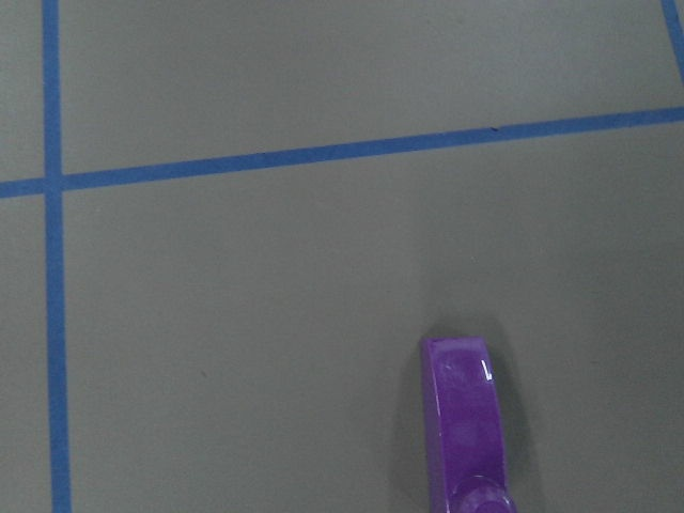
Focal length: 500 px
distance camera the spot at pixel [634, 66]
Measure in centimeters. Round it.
Relative to the camera, the spot at pixel [634, 66] sits at a depth of 30 cm.
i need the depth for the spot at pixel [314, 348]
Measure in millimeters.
The spot at pixel [314, 348] appears at a camera distance of 269 mm.
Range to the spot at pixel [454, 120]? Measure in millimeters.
The estimated depth of the spot at pixel [454, 120] from the camera is 292 mm.
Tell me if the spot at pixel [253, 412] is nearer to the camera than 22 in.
yes
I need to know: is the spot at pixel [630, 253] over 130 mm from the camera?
yes
